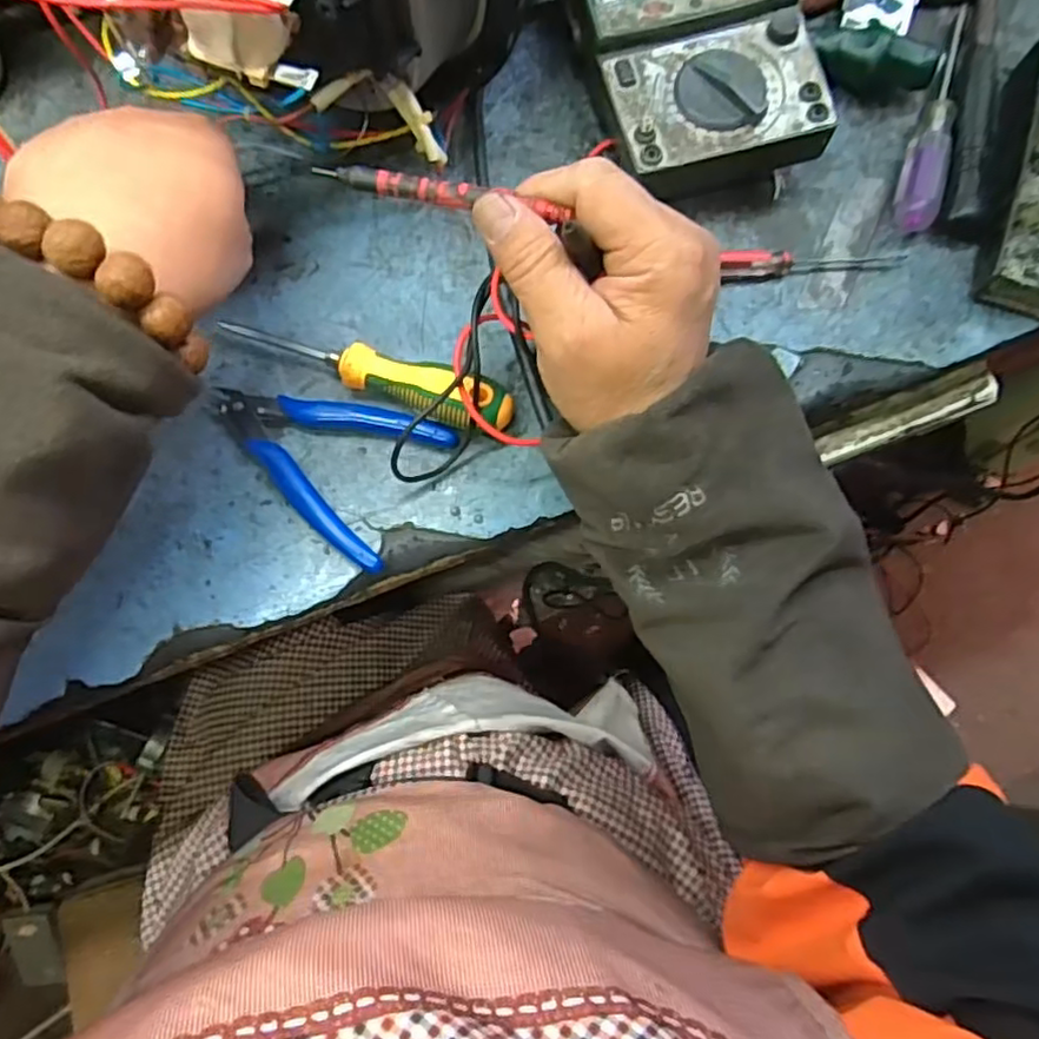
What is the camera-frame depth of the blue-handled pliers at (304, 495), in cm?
37.7
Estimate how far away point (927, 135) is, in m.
0.42
